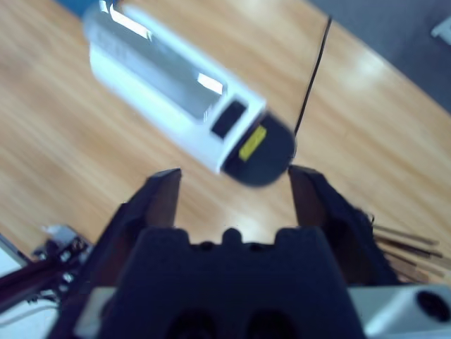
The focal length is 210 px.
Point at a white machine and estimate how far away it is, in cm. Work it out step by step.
Position in the image: (185, 93)
Edge pixels: (85, 16), (283, 170)
Span in pixels = √((283 − 85)² + (170 − 16)²) = 251 px
True span ≈ 28.1 cm
Distance = focal length × true span ÷ span in pixels = 210 × 28.1 ÷ 251 = 23.5 cm
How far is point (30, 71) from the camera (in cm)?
42.7
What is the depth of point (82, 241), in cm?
41.0
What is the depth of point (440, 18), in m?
1.250
